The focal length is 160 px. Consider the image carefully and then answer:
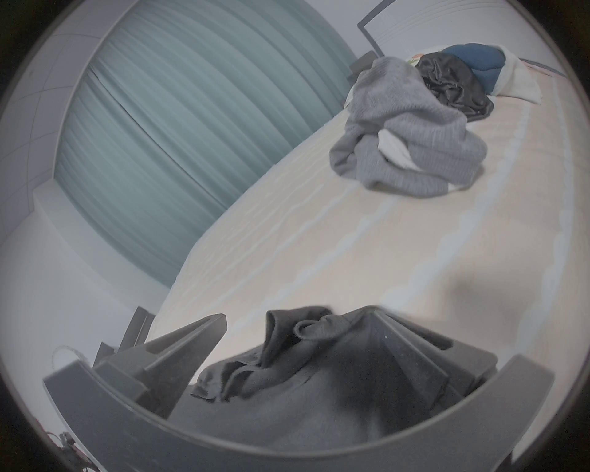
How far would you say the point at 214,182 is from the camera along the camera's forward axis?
47.91 inches

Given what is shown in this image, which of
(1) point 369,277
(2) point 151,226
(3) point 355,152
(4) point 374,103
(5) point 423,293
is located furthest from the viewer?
(2) point 151,226

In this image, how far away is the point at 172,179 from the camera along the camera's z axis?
1134 millimetres

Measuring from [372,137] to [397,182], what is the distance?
0.090 metres

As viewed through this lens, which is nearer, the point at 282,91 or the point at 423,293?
the point at 423,293

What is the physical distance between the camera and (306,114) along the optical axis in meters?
1.022

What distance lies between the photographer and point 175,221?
1.351 meters

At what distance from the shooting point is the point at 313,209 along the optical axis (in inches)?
9.58

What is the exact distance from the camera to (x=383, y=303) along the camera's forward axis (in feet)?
0.316

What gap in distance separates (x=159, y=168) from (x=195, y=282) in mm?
1295

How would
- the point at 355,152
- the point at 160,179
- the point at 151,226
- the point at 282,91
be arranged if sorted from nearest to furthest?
the point at 355,152, the point at 282,91, the point at 160,179, the point at 151,226

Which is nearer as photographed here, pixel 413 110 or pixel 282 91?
pixel 413 110

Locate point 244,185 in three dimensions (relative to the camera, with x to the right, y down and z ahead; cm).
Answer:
(-41.9, -43.0, 127.1)

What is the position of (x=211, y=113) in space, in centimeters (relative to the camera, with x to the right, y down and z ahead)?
(-62.1, -92.3, 92.3)

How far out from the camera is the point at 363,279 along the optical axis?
0.389 ft

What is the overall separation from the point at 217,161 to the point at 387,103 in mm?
1323

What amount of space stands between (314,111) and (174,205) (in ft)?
4.775

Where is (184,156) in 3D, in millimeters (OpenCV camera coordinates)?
(-901, -657, 1054)

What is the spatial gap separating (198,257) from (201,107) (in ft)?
3.669

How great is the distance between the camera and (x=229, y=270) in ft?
1.027

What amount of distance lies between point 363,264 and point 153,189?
1766 mm

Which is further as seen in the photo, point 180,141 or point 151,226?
point 151,226

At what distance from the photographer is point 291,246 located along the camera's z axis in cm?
21.8
